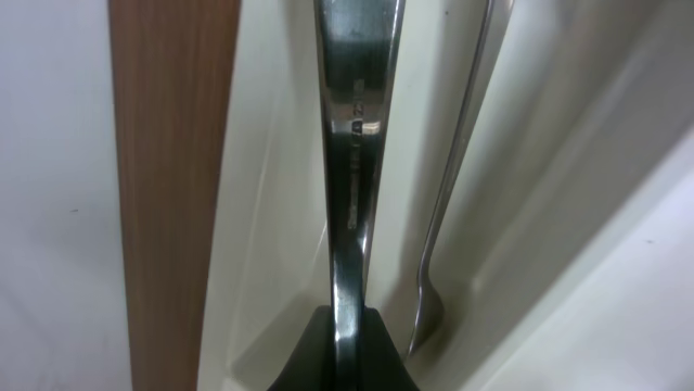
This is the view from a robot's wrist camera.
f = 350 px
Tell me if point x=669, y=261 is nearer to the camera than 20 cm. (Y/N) Y
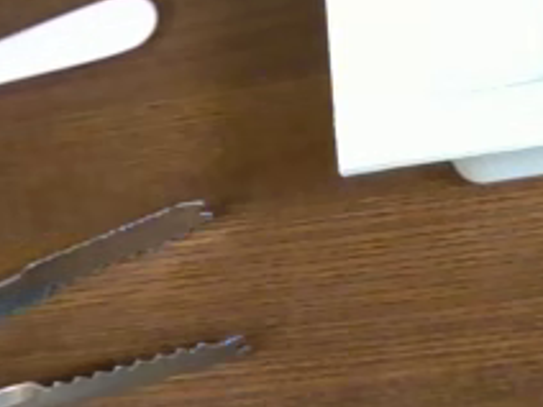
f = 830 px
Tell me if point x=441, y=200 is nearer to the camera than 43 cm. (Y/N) Y
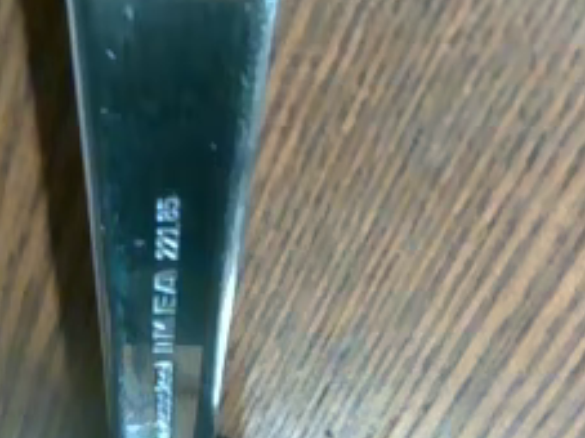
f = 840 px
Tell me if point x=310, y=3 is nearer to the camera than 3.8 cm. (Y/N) N
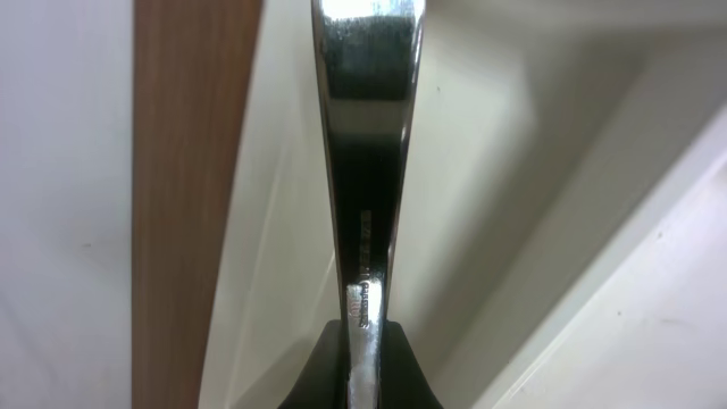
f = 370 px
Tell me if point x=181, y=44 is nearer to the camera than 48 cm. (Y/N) Y
